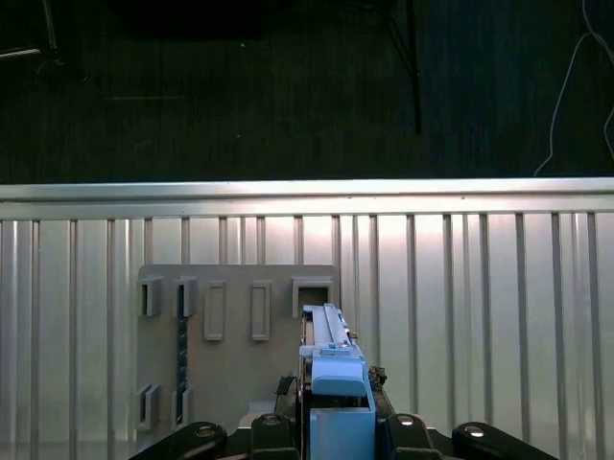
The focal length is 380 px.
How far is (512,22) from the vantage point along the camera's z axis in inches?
49.23

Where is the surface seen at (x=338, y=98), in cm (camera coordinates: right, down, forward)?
(10.5, -44.2, 122.2)

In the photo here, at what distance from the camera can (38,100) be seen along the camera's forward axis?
120.2 centimetres

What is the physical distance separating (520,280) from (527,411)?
0.461 ft

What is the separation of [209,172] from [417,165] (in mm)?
666

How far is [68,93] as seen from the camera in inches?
47.44

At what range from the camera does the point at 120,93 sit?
1.21 metres

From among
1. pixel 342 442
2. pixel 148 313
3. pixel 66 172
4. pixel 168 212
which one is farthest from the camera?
pixel 66 172

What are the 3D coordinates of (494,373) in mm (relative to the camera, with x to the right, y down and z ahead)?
(202, 148, 403)

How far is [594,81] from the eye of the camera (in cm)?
125.7

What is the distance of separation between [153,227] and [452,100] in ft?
3.73

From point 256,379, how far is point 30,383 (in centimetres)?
23.6

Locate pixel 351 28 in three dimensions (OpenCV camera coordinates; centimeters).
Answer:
(15.0, -67.5, 123.0)

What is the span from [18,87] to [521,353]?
1521 mm

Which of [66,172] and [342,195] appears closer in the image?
[342,195]

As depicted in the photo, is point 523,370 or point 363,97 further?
point 363,97

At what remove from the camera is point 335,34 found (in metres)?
1.23

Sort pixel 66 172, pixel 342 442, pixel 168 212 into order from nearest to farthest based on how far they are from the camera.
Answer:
pixel 342 442 < pixel 168 212 < pixel 66 172

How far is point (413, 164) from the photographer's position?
4.012 feet

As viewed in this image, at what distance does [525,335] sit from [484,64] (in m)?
1.13

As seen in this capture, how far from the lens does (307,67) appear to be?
4.014ft

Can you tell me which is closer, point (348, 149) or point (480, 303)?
point (480, 303)

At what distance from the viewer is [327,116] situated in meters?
1.22
